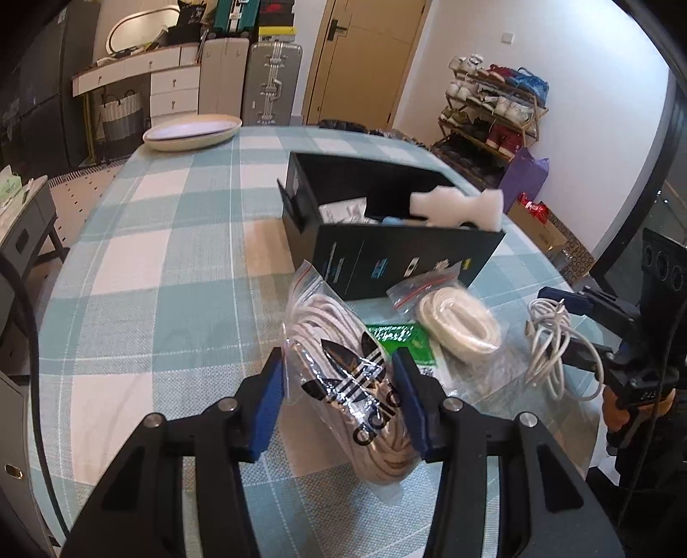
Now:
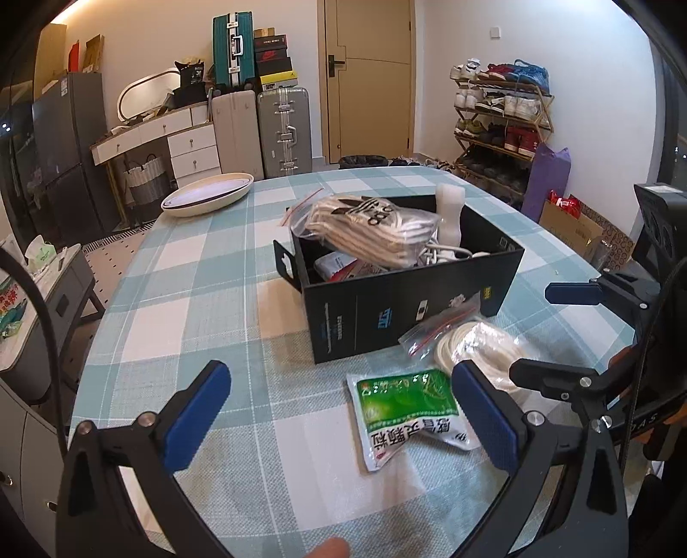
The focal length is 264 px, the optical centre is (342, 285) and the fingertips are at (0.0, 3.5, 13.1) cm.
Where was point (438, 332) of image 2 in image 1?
[420, 291]
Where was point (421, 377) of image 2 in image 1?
[405, 328]
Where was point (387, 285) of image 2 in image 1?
[391, 236]
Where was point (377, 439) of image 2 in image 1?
[365, 382]
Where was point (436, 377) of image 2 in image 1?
[418, 331]
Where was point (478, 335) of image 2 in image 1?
[457, 299]
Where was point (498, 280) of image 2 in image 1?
[478, 255]
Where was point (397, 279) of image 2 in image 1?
[400, 233]
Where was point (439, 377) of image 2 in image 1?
[421, 331]
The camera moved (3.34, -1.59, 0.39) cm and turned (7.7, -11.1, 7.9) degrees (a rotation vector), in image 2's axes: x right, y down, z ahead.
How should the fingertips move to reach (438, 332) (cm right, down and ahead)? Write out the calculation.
Same point in image 1: (420, 291)
Lens distortion: small
Without the rotation = (420, 291) rotated by (-7.7, 11.1, -7.9) degrees = (483, 313)
Shift in x = 483 − 438 = 45 px
Pixels from centre = 483 − 342 = 141 px
Depth = (focal length × move right − pixels from centre × move ahead) / shift = (264 × 3.34 − 141 × 0.39) / 45 = (881.76 − 54.99) / 45 = 826.77 / 45 = 18.4 cm
Right of the camera ≈ 7.1 cm
Down from the camera ≈ 3.4 cm
From the fingertips = (right, down, depth) − fingertips = (7.1, 3.4, 18.4) − (0.0, 3.5, 13.1) = (7.1, -0.1, 5.3) cm
Is that point where the fingertips would close? no
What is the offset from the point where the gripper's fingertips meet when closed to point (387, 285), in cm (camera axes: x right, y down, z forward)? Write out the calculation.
Same point in image 1: (391, 236)
Lens distortion: small
Without the rotation = (391, 236) rotated by (-7.7, 11.1, -7.9) degrees = (440, 260)
Shift in x = 440 − 387 = 53 px
Pixels from centre = 440 − 342 = 98 px
Depth = (focal length × move right − pixels from centre × move ahead) / shift = (264 × 3.34 − 98 × 0.39) / 53 = (881.76 − 38.22) / 53 = 843.54 / 53 = 15.9 cm
Right of the camera = (x − centre x) × depth / focal length = (387 − 342) × 15.9 / 264 = 2.7 cm
Down from the camera = (y − centre y) × depth / focal length = (285 − 285) × 15.9 / 264 = 0.0 cm
From the fingertips = (right, down, depth) − fingertips = (2.7, 0.0, 15.9) − (0.0, 3.5, 13.1) = (2.7, -3.5, 2.8) cm
Is that point where the fingertips would close? no
